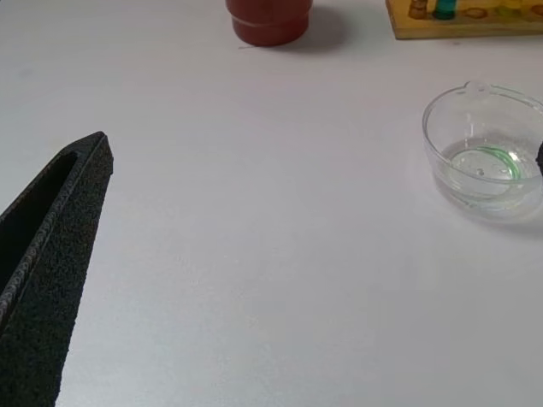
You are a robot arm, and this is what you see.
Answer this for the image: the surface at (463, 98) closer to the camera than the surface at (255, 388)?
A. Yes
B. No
B.

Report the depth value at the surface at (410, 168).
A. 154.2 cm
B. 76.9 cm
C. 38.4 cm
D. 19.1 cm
C.

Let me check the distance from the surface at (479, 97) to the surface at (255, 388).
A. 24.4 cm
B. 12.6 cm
A.

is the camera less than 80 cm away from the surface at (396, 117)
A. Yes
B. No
A.

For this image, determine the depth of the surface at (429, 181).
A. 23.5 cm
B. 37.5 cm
B.

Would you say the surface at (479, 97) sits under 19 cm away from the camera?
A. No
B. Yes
A.

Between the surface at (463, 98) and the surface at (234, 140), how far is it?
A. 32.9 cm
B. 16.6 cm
B.

